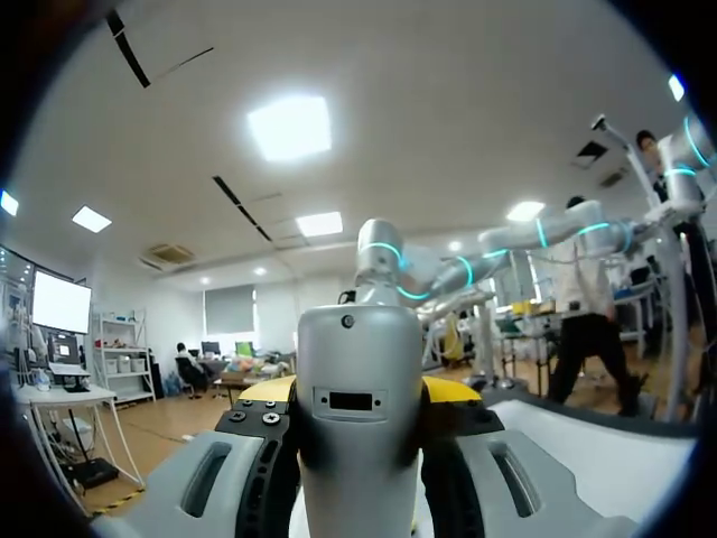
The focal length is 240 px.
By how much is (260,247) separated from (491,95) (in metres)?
3.840

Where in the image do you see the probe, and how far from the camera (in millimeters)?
(360, 438), 70 millimeters

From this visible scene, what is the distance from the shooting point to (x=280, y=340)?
4.483 meters

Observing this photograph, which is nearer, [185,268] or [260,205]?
[260,205]

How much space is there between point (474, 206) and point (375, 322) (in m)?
3.952

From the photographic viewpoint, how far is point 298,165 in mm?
2063

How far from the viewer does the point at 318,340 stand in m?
0.081

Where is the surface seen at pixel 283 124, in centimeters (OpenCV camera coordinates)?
(-60.2, -114.6, 144.3)

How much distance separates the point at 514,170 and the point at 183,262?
220.56 inches

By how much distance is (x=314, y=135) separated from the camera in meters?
1.639

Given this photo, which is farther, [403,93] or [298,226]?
[298,226]

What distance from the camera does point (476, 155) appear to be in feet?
7.218

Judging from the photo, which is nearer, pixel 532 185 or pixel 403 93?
pixel 403 93

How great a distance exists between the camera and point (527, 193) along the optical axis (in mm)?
3032

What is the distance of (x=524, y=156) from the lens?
2145mm

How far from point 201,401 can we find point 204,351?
1361 millimetres

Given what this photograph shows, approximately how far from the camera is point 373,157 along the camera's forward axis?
2.156 metres

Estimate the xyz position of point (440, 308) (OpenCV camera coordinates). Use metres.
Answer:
(0.529, 0.216, 1.576)
